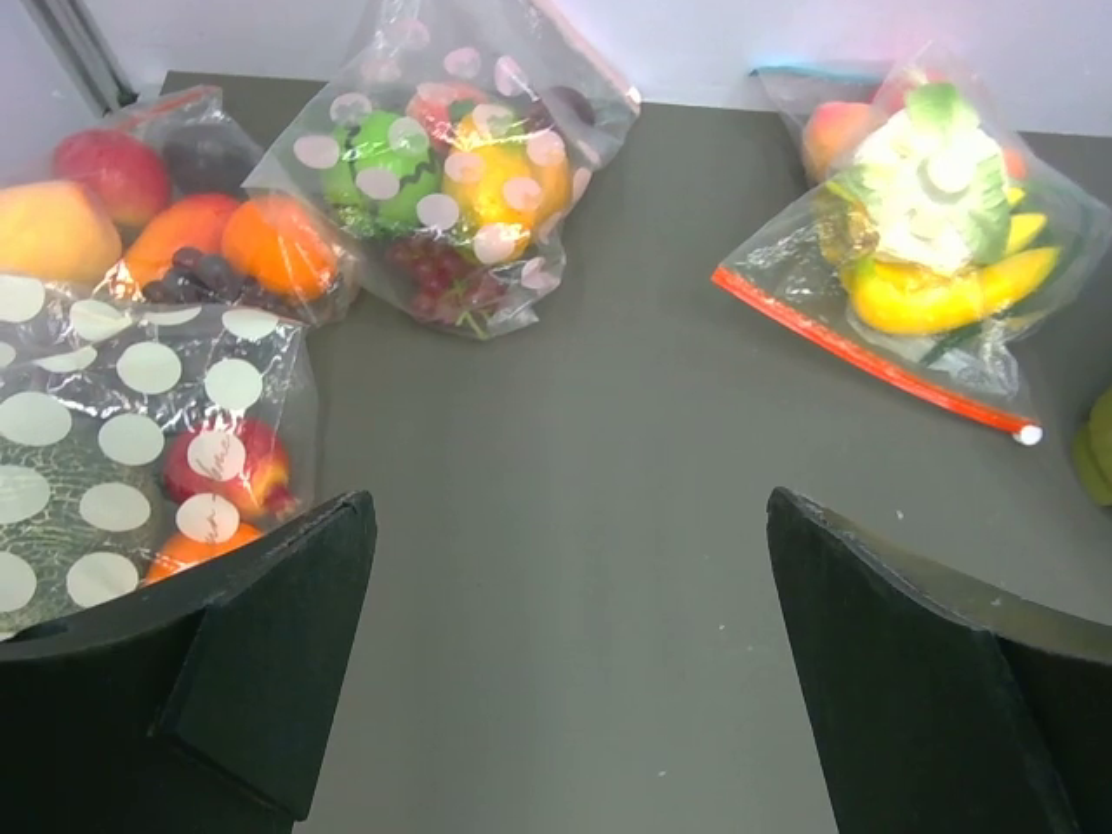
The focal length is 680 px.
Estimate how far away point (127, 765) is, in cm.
6.9
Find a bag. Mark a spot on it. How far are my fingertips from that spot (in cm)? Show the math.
Where the fingertips would meet: pixel (569, 505), depth ≈ 14.9 cm
Bag: pixel (449, 148), depth ≈ 43.7 cm
Forward = object depth − fingertip depth = 43.7 − 14.9 = 28.8 cm
Right of the fingertips ≈ -7.6 cm
Down from the fingertips ≈ -19.3 cm
Straight-line distance = √(forward² + right² + down²) = √(28.8² + (-7.6)² + (-19.3)²) = 35.5 cm
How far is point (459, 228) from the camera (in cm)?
41.9
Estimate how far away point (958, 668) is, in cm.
7.5
